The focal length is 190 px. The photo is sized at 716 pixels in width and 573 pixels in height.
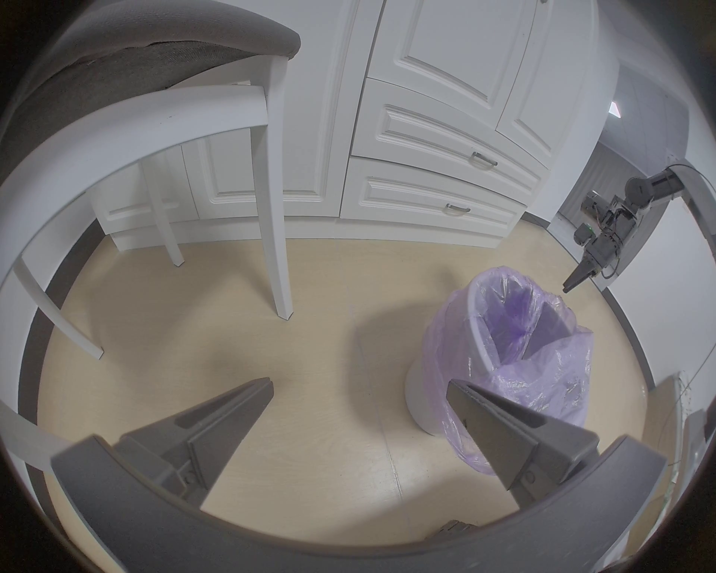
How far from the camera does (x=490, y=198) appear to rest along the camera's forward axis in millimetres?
578

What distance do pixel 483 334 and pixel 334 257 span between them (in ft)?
1.482

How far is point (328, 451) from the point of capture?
0.253m

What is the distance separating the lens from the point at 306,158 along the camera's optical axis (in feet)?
1.296

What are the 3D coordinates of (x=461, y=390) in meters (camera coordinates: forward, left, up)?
(0.077, -0.048, -0.048)

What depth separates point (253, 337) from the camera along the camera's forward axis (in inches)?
14.07

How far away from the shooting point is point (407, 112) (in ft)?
1.124

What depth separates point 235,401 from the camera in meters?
0.064

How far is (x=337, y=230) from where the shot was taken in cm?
58.9

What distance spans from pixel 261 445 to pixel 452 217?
804 mm

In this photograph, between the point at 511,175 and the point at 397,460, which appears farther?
the point at 511,175

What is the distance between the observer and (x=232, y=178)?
0.380 m

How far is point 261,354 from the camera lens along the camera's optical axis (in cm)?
33.9

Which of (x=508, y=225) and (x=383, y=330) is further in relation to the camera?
(x=508, y=225)

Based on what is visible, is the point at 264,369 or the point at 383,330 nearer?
the point at 264,369

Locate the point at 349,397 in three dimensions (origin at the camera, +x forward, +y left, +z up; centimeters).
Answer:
(32.1, 1.4, -19.9)

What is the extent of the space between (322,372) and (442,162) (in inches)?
23.64

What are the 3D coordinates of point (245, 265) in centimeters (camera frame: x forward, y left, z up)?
(47.5, 30.3, 6.0)

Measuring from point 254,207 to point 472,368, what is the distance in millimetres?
566

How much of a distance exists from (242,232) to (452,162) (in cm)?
64.4

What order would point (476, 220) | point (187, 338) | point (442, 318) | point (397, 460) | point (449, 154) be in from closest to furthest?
point (442, 318), point (397, 460), point (187, 338), point (449, 154), point (476, 220)

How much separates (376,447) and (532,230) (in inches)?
80.64

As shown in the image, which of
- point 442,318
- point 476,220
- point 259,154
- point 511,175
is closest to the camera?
point 259,154
